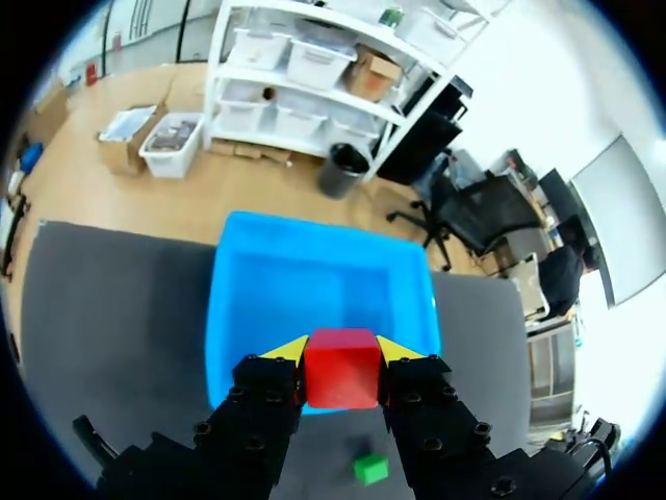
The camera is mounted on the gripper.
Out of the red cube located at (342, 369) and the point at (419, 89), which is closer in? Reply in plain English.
The nearer one is the red cube located at (342, 369).
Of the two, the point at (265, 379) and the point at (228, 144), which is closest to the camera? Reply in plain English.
The point at (265, 379) is closer to the camera.
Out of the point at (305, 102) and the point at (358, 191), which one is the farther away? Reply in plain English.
Farther: the point at (358, 191)
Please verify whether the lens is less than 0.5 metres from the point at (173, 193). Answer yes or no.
No
